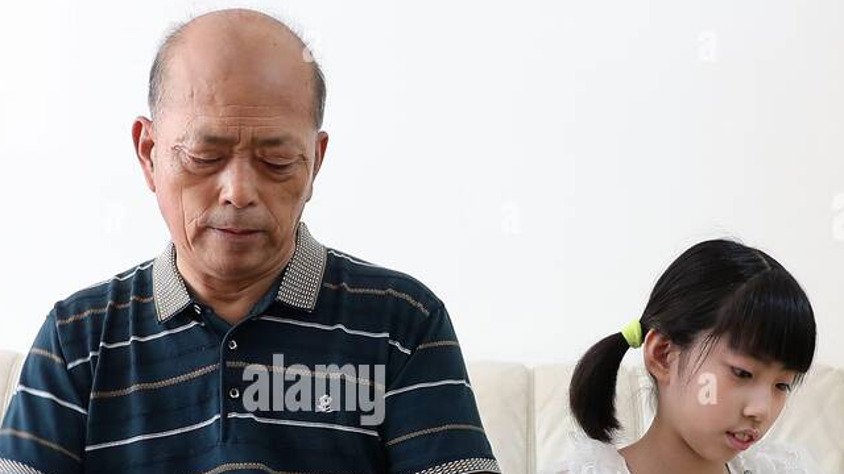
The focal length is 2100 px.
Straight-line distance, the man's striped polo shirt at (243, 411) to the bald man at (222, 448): 0.04 metres.
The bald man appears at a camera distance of 1.85 metres.
